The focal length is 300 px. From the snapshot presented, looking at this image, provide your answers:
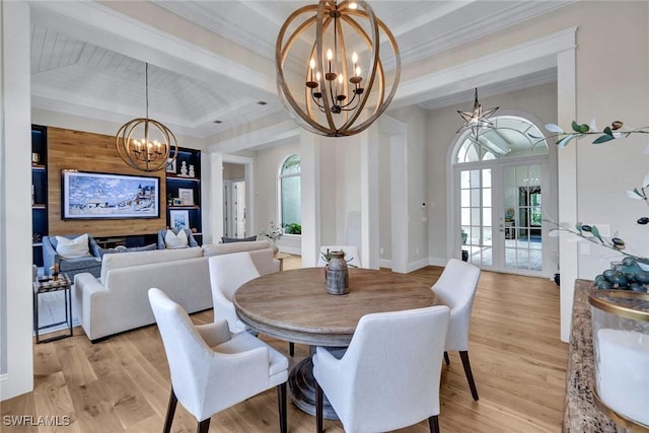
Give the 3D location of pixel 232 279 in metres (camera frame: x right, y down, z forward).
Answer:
(-0.75, 0.52, 2.45)

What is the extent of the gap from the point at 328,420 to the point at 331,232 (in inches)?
119

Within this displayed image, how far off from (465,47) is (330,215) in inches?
107

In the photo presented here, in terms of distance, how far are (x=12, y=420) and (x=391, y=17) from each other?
4280 millimetres

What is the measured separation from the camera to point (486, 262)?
5.78 m

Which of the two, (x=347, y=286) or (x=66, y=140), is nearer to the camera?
(x=347, y=286)

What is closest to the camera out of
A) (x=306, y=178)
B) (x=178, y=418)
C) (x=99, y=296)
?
(x=178, y=418)

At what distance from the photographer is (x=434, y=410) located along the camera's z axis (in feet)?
4.51

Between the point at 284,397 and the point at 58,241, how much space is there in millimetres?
5299

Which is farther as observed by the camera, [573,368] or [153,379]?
[153,379]

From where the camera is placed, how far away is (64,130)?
521 cm

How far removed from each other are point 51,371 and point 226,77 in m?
2.95

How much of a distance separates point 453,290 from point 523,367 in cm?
93

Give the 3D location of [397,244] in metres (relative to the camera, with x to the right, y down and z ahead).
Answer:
(1.38, 0.54, 5.68)

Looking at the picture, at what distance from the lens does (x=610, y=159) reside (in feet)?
7.97

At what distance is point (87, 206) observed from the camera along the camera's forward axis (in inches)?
217

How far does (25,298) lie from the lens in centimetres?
204

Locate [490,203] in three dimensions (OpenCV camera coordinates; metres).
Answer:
(3.15, -0.25, 5.68)

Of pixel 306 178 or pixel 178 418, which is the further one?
pixel 306 178

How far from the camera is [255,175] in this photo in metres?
9.29

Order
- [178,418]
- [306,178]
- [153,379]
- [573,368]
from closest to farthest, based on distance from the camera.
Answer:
[573,368] < [178,418] < [153,379] < [306,178]

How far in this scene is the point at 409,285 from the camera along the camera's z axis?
205 centimetres

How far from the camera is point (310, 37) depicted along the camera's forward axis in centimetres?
344
